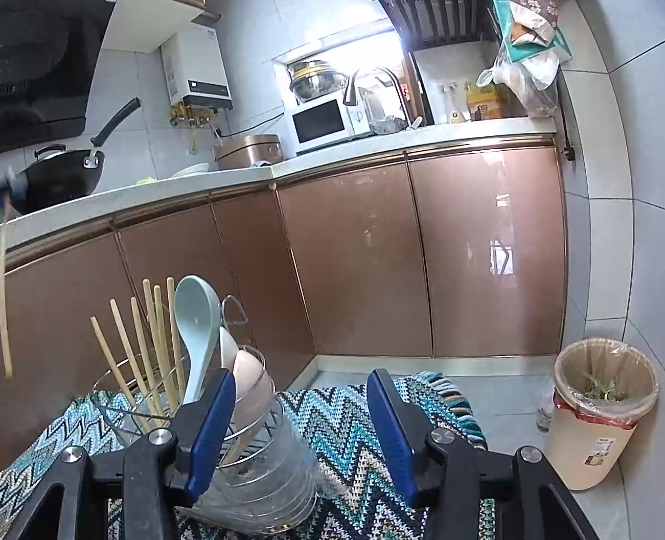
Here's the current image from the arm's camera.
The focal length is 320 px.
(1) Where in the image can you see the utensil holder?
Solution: (265, 486)
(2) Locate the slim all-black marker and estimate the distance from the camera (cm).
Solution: This photo doesn't show any slim all-black marker.
